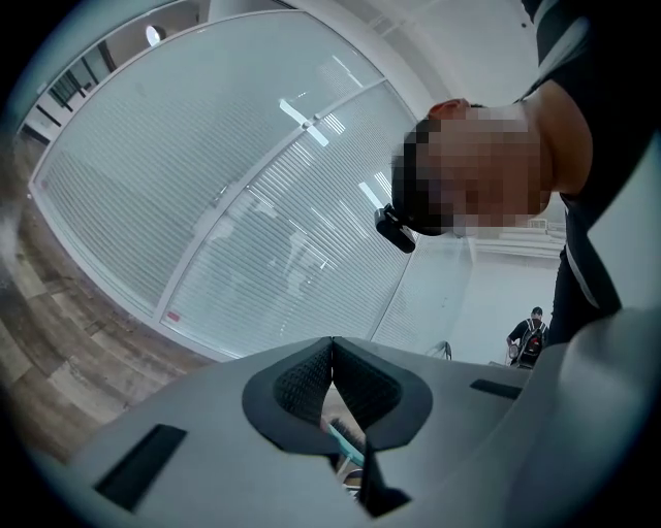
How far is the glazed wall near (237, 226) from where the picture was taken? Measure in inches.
20.8 inches or so.
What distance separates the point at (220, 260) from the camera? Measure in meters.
Around 0.508 meters.
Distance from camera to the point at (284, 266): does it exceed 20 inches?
Yes.
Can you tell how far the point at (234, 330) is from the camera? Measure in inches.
Approximately 21.6 inches.
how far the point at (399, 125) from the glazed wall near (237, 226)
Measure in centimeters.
It's about 139.3 centimeters.
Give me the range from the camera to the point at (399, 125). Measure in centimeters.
The camera is 95.1 centimeters from the point at (399, 125).
